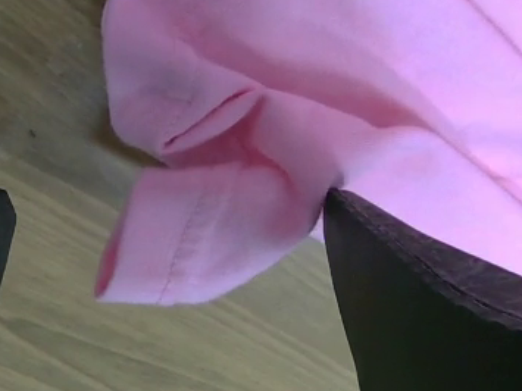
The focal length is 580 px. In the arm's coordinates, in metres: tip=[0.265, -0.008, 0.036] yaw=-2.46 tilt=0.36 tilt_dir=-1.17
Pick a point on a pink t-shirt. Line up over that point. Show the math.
Pink t-shirt: at (200, 232)
Spot straight below the gripper: (166, 201)
Gap right in the image ≈ 0.007 m
Gap up in the image ≈ -0.006 m
Image right, in the arm's axes = (cos(yaw), sin(yaw)) = (cos(-2.46), sin(-2.46)) = (-0.777, -0.630)
Image up, in the arm's axes = (-sin(yaw), cos(yaw)) = (0.630, -0.777)
Move = gap right * image right + gap up * image up = 0.007 * (-0.777, -0.630) + (-0.006) * (0.630, -0.777) = (-0.009, 0.000) m
Target = tip + move = (0.265, -0.008) + (-0.009, 0.000) = (0.256, -0.008) m
Length of the move = sqrt((-0.009)^2 + 0.000^2) = 0.009 m
Lined up to begin with (within 0.02 m)? 0.009 < 0.02, so yes
